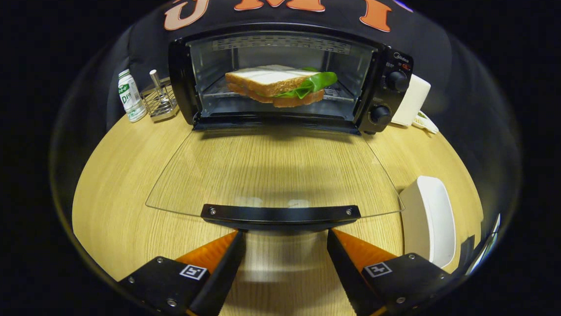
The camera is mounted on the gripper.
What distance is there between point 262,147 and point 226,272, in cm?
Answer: 18.1 centimeters
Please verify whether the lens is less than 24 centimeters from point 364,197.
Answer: yes
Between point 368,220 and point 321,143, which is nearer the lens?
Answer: point 368,220
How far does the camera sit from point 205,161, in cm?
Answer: 20.2 centimeters
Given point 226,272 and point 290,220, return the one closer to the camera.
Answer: point 226,272
